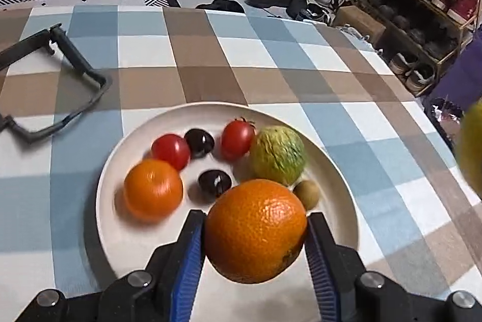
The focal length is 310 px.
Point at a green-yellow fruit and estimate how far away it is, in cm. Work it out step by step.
Pixel: (278, 155)
Endpoints: (250, 146), (307, 162)
Size in pixels = √((307 − 250)² + (162 − 146)²) = 59 px
Physical size ≈ 5.4 cm
Distance from the camera = focal length × physical size ÷ size in pixels = 310 × 5.4 ÷ 59 = 28.4 cm
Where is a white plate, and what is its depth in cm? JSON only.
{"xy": [112, 227], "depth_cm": 21.8}
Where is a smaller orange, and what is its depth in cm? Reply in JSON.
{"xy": [154, 189], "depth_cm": 22.4}
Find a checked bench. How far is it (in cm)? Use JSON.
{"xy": [10, 206], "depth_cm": 20.4}
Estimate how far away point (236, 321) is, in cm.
20.6
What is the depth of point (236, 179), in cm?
30.0
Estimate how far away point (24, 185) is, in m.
0.22
